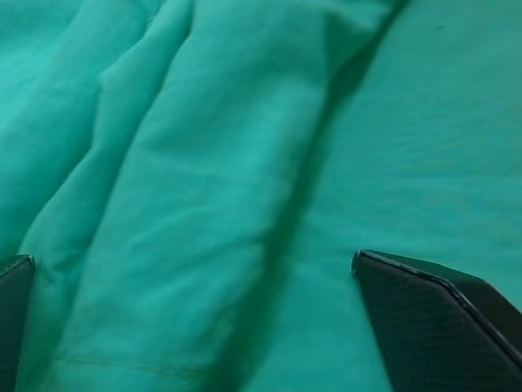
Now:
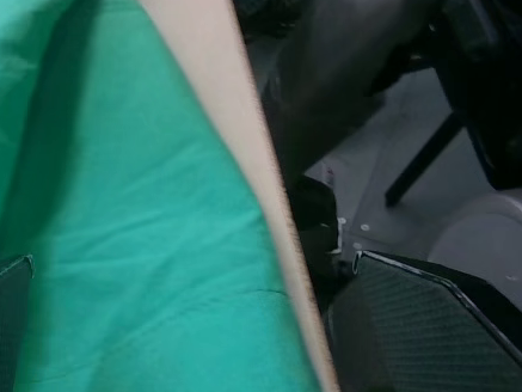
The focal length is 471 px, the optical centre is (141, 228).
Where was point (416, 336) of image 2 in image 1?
on the gripper
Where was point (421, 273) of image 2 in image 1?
on the gripper
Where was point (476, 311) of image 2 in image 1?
on the gripper
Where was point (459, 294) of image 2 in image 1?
on the gripper
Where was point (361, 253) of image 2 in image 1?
on the gripper
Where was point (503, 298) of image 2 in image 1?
on the gripper
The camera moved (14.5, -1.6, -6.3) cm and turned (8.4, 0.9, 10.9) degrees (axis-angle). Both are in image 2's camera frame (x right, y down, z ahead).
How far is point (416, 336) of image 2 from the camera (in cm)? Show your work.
Same point in image 1: it moves with the camera, so can't triangulate
Depth: about 8.3 cm
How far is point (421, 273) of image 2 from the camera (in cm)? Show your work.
Same point in image 1: it moves with the camera, so can't triangulate
Depth: about 8.2 cm
